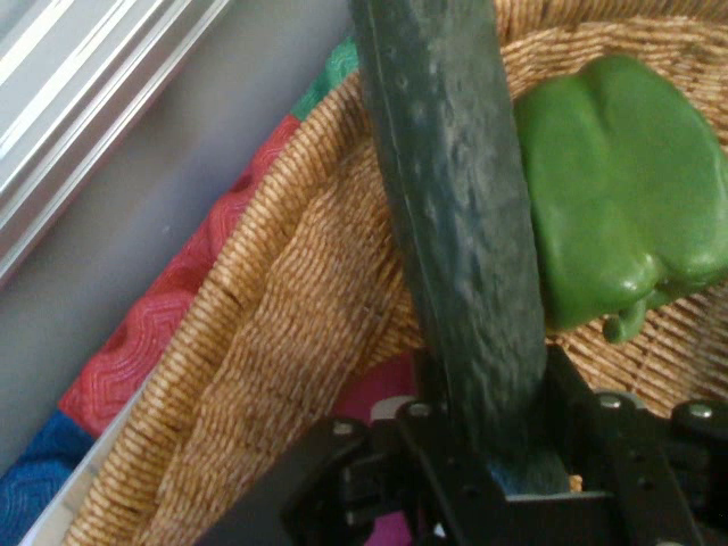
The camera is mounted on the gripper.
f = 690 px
Q1. The green bell pepper is how far from the camera? Use a full sentence. If something is missing from the image, reply "null".
A1. The camera is separated from the green bell pepper by 20.0 centimetres.

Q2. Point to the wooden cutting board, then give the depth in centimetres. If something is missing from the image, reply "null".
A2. null

Q3. In the actual world, the point at (593, 346) is how far from the cucumber at (455, 226)? Use a full sentence. If something is missing from the image, reply "null".
A3. The point at (593, 346) and the cucumber at (455, 226) are 12.3 centimetres apart.

